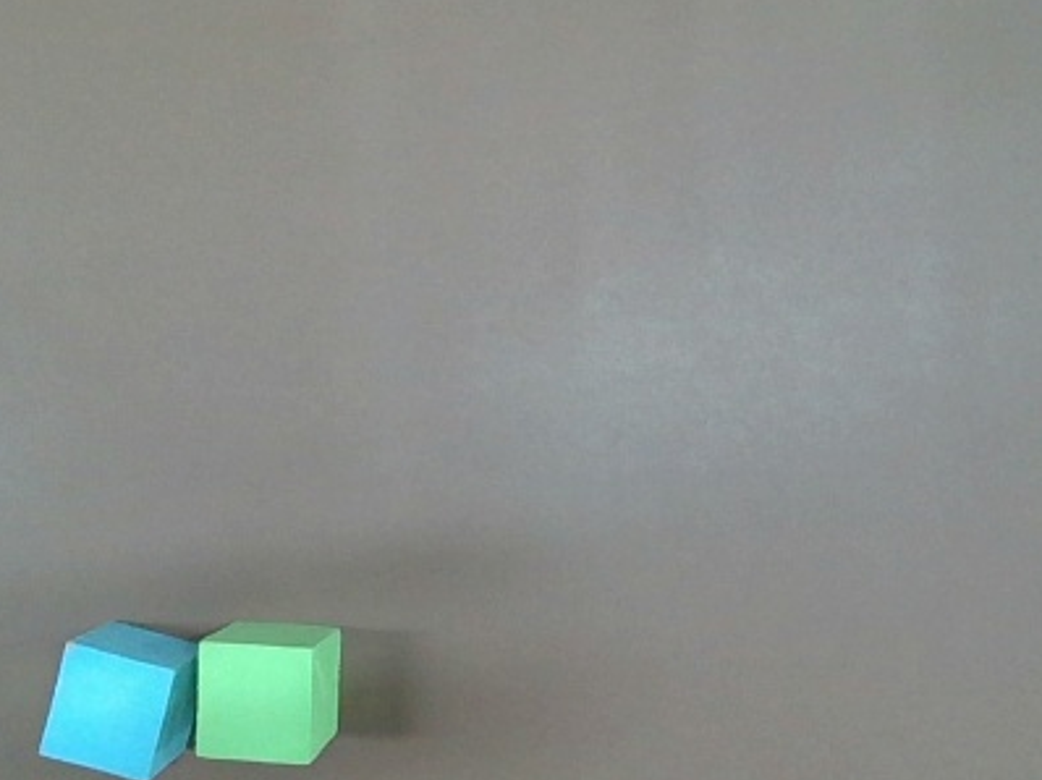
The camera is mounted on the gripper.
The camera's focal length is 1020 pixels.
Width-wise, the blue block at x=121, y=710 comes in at 0.070m.
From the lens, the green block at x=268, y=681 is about 0.511m away.
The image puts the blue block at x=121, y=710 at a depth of 0.515m.
